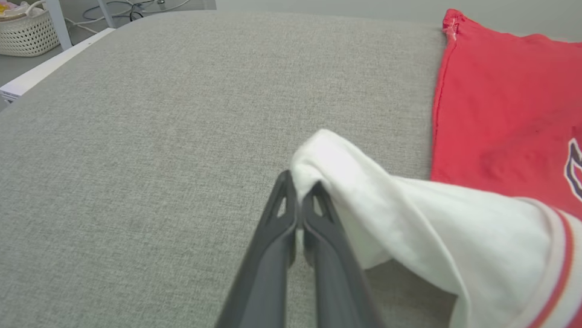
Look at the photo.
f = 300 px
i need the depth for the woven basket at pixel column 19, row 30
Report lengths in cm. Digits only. 95.7
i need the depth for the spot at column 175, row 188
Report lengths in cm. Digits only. 18.3
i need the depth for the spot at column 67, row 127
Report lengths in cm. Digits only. 22.6
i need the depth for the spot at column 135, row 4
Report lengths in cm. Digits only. 140.9
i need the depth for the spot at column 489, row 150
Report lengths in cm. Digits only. 19.4
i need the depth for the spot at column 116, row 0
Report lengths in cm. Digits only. 147.5
